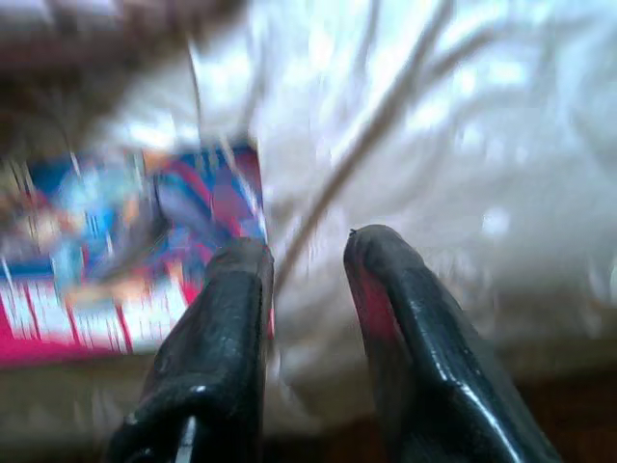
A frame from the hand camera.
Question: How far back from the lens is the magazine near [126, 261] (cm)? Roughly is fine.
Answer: 26 cm

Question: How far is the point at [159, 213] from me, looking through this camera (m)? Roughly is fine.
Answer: 0.27 m

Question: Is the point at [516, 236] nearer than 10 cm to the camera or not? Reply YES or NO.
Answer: NO

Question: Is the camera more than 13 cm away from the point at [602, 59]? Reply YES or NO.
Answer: YES

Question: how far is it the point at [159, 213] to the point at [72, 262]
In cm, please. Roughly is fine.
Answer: 7 cm

